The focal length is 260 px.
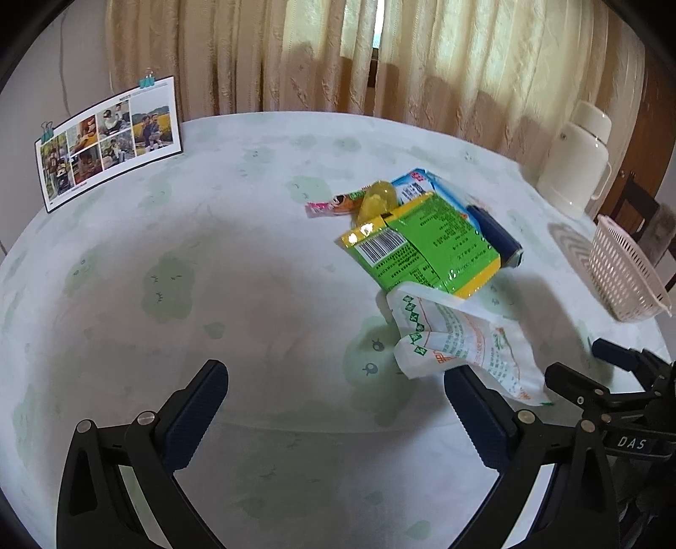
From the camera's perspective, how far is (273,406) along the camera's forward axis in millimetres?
119

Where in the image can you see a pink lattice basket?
(621, 270)

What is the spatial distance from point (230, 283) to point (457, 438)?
171 mm

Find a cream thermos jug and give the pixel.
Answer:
(574, 161)

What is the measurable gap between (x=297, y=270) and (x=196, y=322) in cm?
7.8

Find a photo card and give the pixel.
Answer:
[110, 135]

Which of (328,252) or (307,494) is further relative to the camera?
(328,252)

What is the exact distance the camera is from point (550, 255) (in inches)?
9.52

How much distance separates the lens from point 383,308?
167 mm

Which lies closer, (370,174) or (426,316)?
(426,316)

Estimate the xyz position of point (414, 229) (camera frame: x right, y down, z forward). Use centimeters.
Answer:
(5.6, -4.2, 17.9)

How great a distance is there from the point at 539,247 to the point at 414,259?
0.21 meters

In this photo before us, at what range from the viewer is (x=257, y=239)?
0.654ft

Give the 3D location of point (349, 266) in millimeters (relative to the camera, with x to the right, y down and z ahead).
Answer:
(9, -15, 188)

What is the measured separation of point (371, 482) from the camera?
0.10 metres

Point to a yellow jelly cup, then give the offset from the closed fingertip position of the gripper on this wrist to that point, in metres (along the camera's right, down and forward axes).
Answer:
[376,203], offset (0.032, -0.101, 0.067)

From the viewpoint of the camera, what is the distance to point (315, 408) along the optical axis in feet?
0.40

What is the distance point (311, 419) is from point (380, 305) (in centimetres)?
8.5

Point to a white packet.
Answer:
(460, 338)

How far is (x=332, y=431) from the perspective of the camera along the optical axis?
0.11 m

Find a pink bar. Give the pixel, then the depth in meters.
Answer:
(333, 205), 0.219 meters

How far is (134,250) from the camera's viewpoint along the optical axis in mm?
179

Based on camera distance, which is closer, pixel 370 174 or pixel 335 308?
pixel 335 308
